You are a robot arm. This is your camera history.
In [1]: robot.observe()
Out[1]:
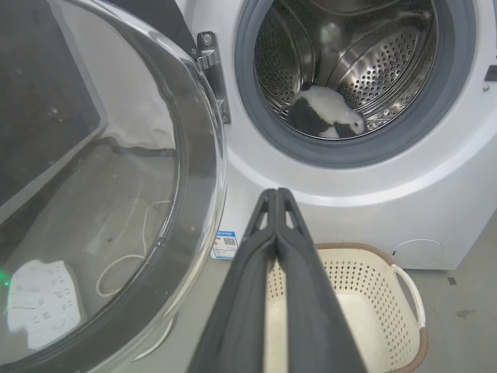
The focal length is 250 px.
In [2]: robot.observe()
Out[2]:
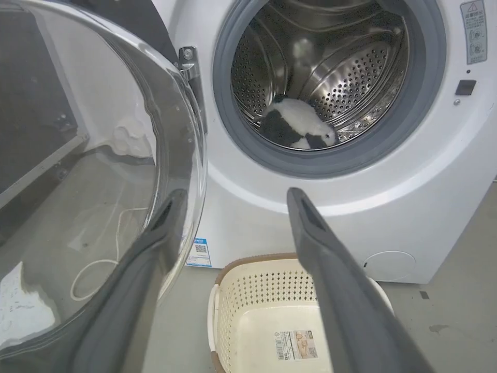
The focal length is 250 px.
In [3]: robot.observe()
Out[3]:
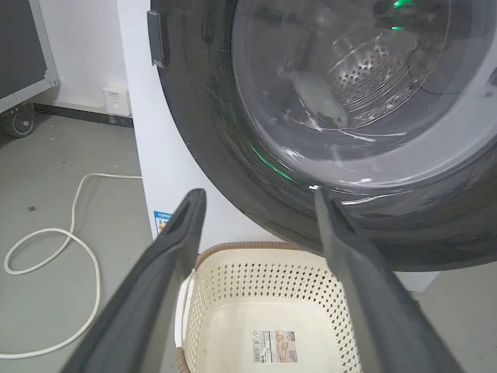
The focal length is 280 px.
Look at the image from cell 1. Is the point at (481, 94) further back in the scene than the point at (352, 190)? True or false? false
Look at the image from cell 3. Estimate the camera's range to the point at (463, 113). 36.2 centimeters
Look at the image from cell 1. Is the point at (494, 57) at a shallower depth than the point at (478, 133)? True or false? true
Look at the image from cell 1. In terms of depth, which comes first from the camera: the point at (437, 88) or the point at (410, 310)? the point at (437, 88)
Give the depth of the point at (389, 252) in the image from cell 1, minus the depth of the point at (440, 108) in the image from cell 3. 17.8 centimeters
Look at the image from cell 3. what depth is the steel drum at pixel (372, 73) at 38.4 centimeters
